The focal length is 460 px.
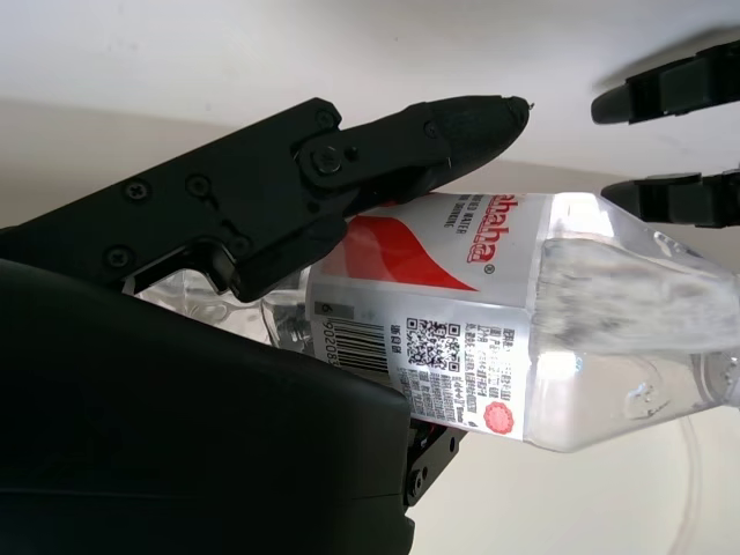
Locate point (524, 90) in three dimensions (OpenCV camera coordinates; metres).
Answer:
(0.102, -0.133, 0.320)

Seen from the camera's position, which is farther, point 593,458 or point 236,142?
point 593,458

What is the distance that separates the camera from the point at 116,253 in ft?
0.227

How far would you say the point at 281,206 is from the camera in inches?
3.19

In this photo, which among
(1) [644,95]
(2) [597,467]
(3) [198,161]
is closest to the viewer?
(3) [198,161]

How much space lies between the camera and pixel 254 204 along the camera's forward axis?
7.9 centimetres

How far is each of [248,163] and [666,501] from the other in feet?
3.216

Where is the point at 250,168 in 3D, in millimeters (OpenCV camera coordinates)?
(-23, -19, 80)

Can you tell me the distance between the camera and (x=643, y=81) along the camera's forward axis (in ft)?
0.794

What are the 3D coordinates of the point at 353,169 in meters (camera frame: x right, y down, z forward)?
(-0.005, -0.020, 0.085)

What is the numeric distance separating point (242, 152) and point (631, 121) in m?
0.254

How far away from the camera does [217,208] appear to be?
0.077 metres

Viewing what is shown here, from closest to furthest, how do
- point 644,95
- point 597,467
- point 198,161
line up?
point 198,161, point 644,95, point 597,467

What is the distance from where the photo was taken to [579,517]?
31.21 inches

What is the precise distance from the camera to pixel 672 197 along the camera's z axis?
24.1cm

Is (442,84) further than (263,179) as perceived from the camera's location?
Yes

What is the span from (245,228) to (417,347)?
0.041m

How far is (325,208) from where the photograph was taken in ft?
0.279

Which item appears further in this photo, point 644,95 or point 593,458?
point 593,458

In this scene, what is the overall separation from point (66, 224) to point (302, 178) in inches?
1.48

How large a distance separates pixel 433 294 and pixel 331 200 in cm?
2.6

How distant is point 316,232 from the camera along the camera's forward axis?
0.085m

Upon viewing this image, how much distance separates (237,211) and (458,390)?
5.5cm
